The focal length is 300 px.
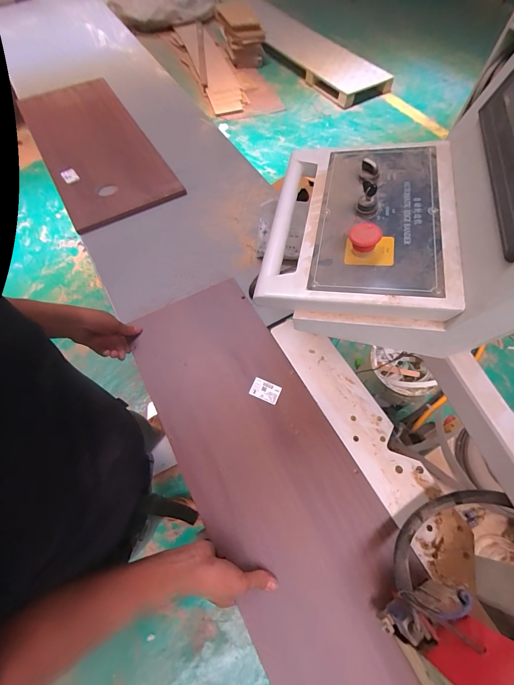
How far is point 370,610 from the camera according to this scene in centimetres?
48.8

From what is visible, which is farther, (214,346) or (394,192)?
(214,346)

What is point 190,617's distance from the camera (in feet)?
3.823

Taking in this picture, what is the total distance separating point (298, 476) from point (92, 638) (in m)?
0.359

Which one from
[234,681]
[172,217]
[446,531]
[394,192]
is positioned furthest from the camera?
[234,681]

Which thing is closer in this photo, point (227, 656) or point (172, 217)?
point (172, 217)

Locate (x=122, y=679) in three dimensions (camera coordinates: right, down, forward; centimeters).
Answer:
(-47.8, 119.6, 107.9)

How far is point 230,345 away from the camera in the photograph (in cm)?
68.7

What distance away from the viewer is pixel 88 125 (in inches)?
43.81

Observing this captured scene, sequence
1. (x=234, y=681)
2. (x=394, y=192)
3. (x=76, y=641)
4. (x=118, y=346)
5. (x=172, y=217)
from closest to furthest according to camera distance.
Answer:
(x=76, y=641) < (x=394, y=192) < (x=118, y=346) < (x=172, y=217) < (x=234, y=681)

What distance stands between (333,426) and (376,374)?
70.5cm

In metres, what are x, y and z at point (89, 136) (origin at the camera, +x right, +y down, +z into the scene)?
(-0.594, -0.730, 1.079)

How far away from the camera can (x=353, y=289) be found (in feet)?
1.242

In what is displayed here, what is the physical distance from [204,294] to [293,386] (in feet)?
1.031

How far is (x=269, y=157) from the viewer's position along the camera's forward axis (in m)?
2.489

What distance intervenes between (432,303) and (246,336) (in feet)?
1.367

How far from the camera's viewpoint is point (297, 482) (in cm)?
56.8

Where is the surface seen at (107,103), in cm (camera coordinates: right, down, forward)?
(-57.5, -92.1, 117.0)

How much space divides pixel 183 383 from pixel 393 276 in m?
0.464

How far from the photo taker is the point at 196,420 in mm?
617

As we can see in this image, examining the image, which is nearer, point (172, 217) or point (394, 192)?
point (394, 192)

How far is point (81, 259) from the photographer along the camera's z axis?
78.43 inches

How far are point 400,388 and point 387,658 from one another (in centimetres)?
86.9
